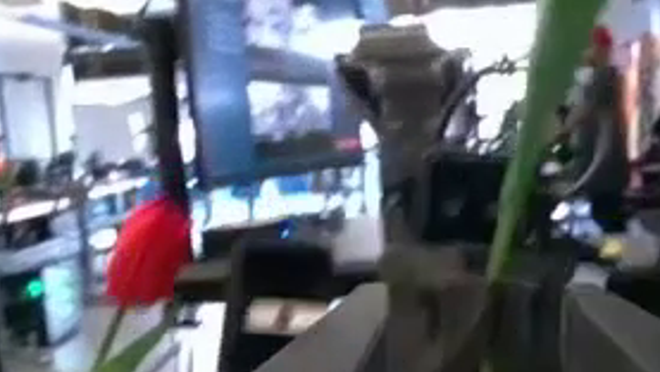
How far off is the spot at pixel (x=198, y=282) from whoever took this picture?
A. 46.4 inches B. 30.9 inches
A
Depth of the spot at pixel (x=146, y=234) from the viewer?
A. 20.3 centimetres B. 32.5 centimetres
B
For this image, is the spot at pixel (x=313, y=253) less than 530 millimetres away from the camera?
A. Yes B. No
A
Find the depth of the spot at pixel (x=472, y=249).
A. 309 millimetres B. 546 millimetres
A
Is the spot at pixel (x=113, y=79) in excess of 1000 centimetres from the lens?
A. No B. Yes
A
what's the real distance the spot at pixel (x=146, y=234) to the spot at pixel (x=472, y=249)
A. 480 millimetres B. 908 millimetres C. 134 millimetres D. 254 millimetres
C
